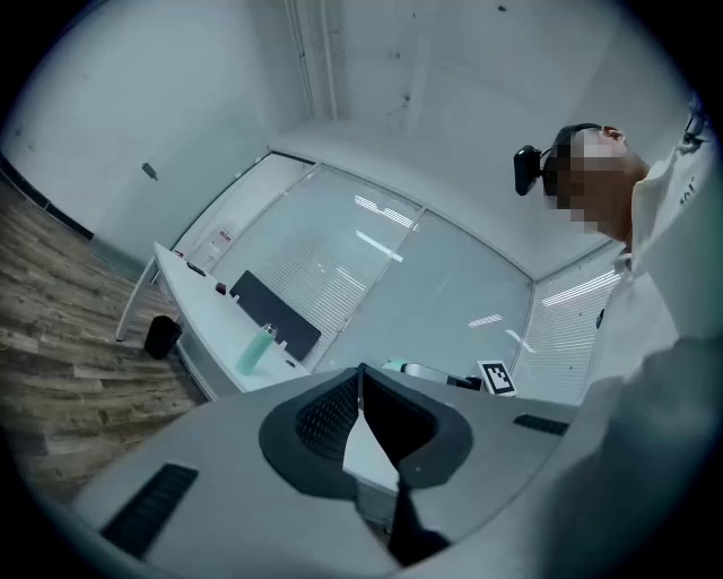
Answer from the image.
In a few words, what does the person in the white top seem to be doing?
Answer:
Working while wearing a head-mounted device
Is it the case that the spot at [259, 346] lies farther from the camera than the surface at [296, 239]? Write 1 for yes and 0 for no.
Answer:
0
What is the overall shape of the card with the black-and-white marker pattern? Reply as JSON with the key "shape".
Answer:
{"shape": "square"}
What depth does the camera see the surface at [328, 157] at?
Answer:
1.76 m
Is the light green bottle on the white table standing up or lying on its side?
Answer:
The bottle is standing upright.
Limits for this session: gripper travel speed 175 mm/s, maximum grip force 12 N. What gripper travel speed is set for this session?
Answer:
The gripper travel speed is set to 175 mm/s.
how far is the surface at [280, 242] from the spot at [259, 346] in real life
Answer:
1.08 m
